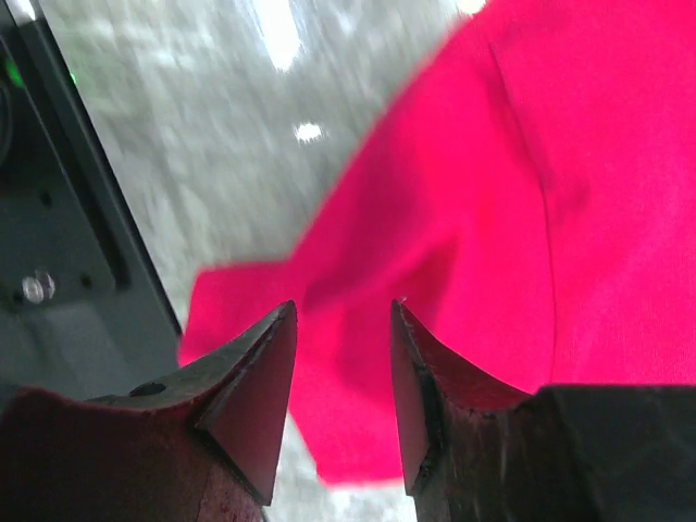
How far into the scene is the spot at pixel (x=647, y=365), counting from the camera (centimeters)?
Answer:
18.7cm
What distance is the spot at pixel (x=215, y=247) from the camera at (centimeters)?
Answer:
19.5cm
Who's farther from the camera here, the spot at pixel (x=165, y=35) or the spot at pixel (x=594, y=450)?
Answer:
the spot at pixel (x=165, y=35)
